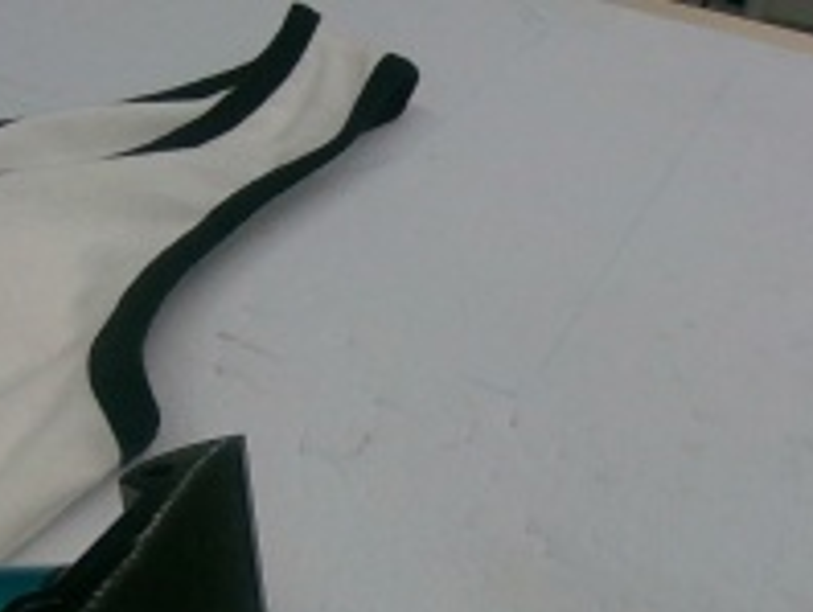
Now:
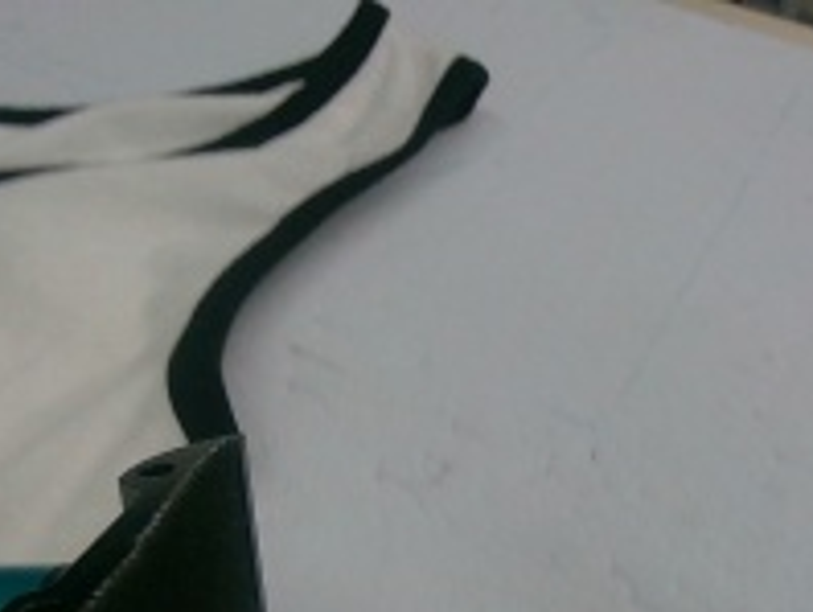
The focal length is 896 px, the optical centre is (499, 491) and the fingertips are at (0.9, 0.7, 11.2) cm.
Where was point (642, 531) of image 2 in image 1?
[559, 490]
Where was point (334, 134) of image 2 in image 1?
[264, 133]
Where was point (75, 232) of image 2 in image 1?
[8, 233]
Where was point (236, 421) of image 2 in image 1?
[157, 403]
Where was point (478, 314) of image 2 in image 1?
[403, 295]
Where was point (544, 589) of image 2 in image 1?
[460, 547]
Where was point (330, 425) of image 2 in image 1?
[254, 403]
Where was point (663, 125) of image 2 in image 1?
[593, 113]
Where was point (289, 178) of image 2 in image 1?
[219, 175]
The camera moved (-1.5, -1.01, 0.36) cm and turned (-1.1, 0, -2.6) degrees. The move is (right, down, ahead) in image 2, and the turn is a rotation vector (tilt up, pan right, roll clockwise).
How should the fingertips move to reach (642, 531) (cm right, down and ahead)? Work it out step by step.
In image 1: (559, 490)
Lens distortion: small
With the camera's turn undone = (559, 490) rotated by (1.1, 0, 2.6) degrees = (559, 476)
Parallax in x = 559 - 642 = -83 px
Pixels from centre = 559 - 499 = 60 px
Depth = (focal length * move right - pixels from centre * move ahead) / parallax = (896 * (-1.5) - 60 * 0.36) / (-83) = (-1344 - 21.6) / (-83) = -1365.6 / (-83) = 16.5 cm
Right of the camera = (x - centre x) * depth / focal length = (642 - 499) * 16.5 / 896 = 2.6 cm
Down from the camera = (y - centre y) * depth / focal length = (531 - 491) * 16.5 / 896 = 0.7 cm
From the fingertips = (right, down, depth) - fingertips = (2.6, 0.7, 16.5) - (0.9, 0.7, 11.2) = (1.7, 0.0, 5.3) cm
Between the fingers? no
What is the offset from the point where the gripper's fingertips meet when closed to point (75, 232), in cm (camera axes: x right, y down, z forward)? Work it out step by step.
In image 1: (8, 233)
Lens distortion: small
With the camera's turn undone = (8, 233) rotated by (1.1, 0, 2.6) degrees = (18, 192)
Parallax in x = 18 - 75 = -57 px
Pixels from centre = 18 - 499 = -481 px
Depth = (focal length * move right - pixels from centre * move ahead) / parallax = (896 * (-1.5) - (-481) * 0.36) / (-57) = (-1344 - (-173.16)) / (-57) = -1170.84 / (-57) = 20.5 cm
Right of the camera = (x - centre x) * depth / focal length = (75 - 499) * 20.5 / 896 = -9.7 cm
Down from the camera = (y - centre y) * depth / focal length = (232 - 491) * 20.5 / 896 = -5.9 cm
From the fingertips = (right, down, depth) - fingertips = (-9.7, -5.9, 20.5) - (0.9, 0.7, 11.2) = (-10.6, -6.6, 9.3) cm
Between the fingers? no
